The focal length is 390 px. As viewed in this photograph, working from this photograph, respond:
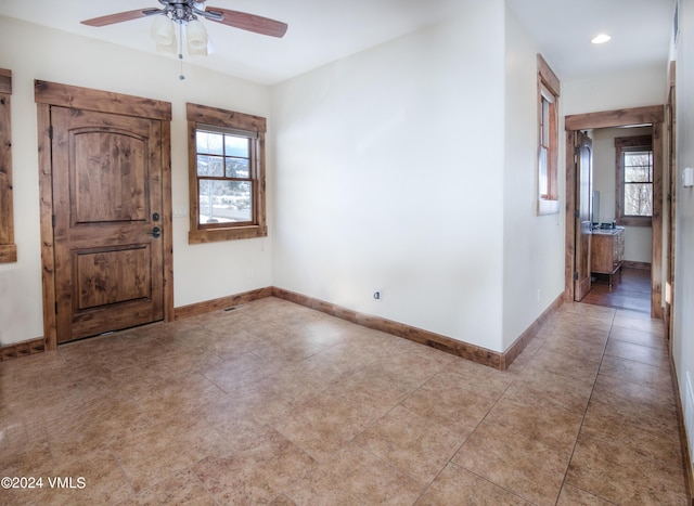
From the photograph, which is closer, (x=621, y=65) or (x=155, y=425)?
(x=155, y=425)

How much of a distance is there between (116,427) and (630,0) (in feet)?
14.9

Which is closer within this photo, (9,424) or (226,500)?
(226,500)

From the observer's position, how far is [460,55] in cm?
316

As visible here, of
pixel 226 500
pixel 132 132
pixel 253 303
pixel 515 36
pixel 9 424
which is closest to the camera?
pixel 226 500

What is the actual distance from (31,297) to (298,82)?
3530 mm

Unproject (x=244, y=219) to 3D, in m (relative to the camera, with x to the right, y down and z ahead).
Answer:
(-1.34, -0.44, 5.08)

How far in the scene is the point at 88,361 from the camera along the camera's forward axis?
3236 mm

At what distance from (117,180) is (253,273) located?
192cm

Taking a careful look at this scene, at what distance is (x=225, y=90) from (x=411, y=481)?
4.47m

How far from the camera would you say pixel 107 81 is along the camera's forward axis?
3721mm

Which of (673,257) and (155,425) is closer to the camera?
(155,425)

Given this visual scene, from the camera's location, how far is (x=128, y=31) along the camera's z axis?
3473 millimetres

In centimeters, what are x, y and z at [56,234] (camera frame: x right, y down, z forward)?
(-262, -17, 351)

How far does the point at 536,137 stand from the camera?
3701mm

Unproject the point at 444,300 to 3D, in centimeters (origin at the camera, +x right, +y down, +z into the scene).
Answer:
(86, 42, 344)

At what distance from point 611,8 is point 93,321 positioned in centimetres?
521

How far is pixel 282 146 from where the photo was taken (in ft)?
16.6

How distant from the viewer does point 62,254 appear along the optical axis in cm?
356

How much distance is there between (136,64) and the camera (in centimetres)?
389

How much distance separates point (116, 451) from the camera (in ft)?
6.82

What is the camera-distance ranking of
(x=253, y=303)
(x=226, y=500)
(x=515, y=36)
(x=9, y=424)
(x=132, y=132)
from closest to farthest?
(x=226, y=500) → (x=9, y=424) → (x=515, y=36) → (x=132, y=132) → (x=253, y=303)

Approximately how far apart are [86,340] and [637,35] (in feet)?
18.8
